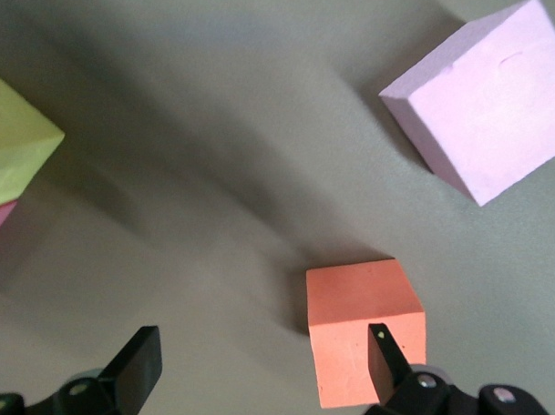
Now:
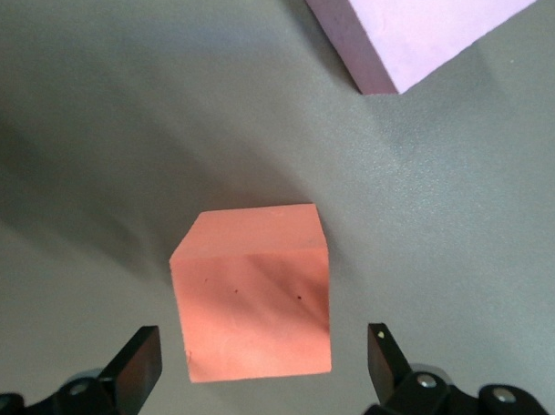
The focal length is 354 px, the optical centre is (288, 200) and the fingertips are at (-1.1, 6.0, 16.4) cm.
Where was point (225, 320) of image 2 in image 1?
[348, 365]
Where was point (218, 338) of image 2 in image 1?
[342, 377]
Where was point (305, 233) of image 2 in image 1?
[402, 296]
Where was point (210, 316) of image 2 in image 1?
[337, 362]
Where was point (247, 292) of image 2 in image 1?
[365, 345]
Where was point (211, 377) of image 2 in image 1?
[337, 403]
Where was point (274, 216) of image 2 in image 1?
[370, 275]
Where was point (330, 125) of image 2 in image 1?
[408, 199]
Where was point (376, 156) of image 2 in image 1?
[446, 220]
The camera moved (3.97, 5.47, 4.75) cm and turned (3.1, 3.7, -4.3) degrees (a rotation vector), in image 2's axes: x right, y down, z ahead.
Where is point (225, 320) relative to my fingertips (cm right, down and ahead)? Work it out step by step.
Match in image 1: (348, 365)
Lens distortion: small
With the camera's turn undone = (348, 365) rotated by (-3.1, -3.7, 4.3) degrees = (313, 391)
Parallax in x = 313 − 225 = 88 px
Pixels from centre = 313 − 288 = 25 px
Depth = (focal length × move right − pixels from centre × move ahead) / parallax = (354 × 3.97 − 25 × 4.75) / 88 = (1405.38 − 118.75) / 88 = 1286.63 / 88 = 14.6 cm
Right of the camera = (x − centre x) × depth / focal length = (225 − 288) × 14.6 / 354 = -2.6 cm
Down from the camera = (y − centre y) × depth / focal length = (320 − 200) × 14.6 / 354 = 4.9 cm
Offset = (right, down, depth) − fingertips = (-2.6, 4.9, 14.6) − (-1.1, 6.0, 16.4) = (-1.5, -1.1, -1.8) cm
Between the fingers? maybe
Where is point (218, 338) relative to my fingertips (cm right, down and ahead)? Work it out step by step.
Match in image 1: (342, 377)
Lens distortion: small
With the camera's turn undone = (342, 377) rotated by (-3.1, -3.7, 4.3) degrees = (306, 403)
Parallax in x = 306 − 218 = 88 px
Pixels from centre = 306 − 288 = 18 px
Depth = (focal length × move right − pixels from centre × move ahead) / parallax = (354 × 3.97 − 18 × 4.75) / 88 = (1405.38 − 85.5) / 88 = 1319.88 / 88 = 15.0 cm
Right of the camera = (x − centre x) × depth / focal length = (218 − 288) × 15.0 / 354 = -3.0 cm
Down from the camera = (y − centre y) × depth / focal length = (338 − 200) × 15.0 / 354 = 5.8 cm
Offset = (right, down, depth) − fingertips = (-3.0, 5.8, 15.0) − (-1.1, 6.0, 16.4) = (-1.9, -0.2, -1.4) cm
Between the fingers? yes
